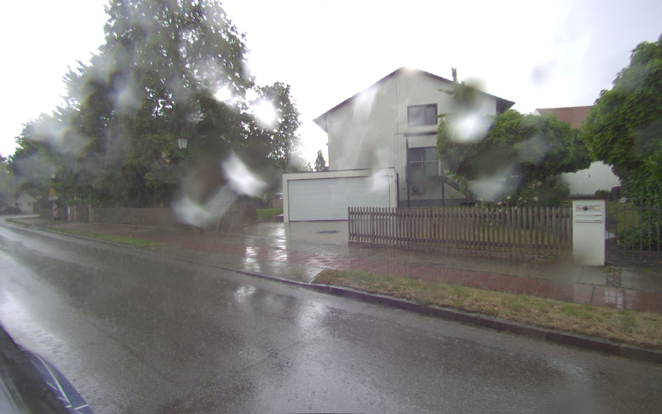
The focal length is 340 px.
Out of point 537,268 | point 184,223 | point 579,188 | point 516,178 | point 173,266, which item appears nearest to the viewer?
point 537,268

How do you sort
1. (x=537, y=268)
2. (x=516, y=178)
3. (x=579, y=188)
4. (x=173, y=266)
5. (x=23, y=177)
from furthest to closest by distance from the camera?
1. (x=23, y=177)
2. (x=579, y=188)
3. (x=516, y=178)
4. (x=173, y=266)
5. (x=537, y=268)

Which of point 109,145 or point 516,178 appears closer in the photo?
point 516,178

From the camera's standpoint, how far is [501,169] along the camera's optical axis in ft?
35.8

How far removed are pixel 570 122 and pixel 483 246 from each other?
21.8 feet

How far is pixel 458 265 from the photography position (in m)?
8.17

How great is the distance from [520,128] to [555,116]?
2703 mm

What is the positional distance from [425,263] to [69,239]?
16608 millimetres

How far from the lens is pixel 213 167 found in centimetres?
2415

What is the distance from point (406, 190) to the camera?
23.2m

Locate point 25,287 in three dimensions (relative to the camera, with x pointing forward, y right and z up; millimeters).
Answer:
(6514, -5693, -1496)

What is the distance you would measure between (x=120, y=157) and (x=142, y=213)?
4.00 metres

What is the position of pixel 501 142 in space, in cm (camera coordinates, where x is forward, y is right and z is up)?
(1058, 539, 190)

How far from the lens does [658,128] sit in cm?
641

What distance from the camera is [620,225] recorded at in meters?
6.42

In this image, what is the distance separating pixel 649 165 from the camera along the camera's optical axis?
24.7 ft

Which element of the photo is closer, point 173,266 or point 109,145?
point 173,266

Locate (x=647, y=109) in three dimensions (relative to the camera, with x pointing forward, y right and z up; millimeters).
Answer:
(6259, 5852, 1706)

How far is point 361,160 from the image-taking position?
2383 centimetres

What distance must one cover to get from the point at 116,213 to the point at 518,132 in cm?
2334

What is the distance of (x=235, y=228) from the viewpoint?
46.3ft

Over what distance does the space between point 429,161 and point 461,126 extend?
11610 millimetres

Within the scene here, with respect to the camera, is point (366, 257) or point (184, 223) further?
point (184, 223)
